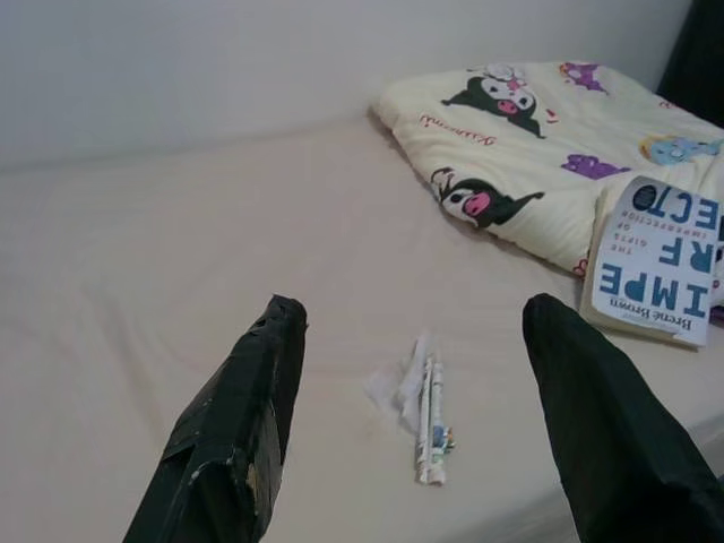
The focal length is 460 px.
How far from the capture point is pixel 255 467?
0.220 ft

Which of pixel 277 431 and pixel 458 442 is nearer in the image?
pixel 277 431

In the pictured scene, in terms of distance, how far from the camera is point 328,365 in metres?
0.549

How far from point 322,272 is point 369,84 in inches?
21.22

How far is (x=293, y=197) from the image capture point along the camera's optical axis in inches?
32.48

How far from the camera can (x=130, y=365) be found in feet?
1.807

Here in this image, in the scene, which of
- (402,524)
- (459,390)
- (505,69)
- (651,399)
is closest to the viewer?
(651,399)

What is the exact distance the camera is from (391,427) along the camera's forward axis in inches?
19.42

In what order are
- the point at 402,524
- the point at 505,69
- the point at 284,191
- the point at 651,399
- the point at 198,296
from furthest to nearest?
1. the point at 505,69
2. the point at 284,191
3. the point at 198,296
4. the point at 402,524
5. the point at 651,399

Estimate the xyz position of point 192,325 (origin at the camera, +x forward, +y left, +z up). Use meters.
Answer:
(0.597, 0.226, -0.070)

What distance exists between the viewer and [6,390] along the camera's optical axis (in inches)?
20.69

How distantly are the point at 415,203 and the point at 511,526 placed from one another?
1.706 feet

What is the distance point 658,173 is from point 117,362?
795mm

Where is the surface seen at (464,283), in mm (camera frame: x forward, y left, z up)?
(663, -139, -17)

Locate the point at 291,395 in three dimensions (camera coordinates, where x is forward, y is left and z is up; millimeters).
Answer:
(92, 15, -25)

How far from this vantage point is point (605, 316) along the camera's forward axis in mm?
576

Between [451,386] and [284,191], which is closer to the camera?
[451,386]

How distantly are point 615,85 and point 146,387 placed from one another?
3.666ft

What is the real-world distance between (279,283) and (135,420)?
0.250 m

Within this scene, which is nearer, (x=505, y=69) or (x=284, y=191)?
(x=284, y=191)

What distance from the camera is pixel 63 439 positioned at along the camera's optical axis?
18.97 inches

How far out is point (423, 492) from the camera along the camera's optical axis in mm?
445

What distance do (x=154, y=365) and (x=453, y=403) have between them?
35.4 cm
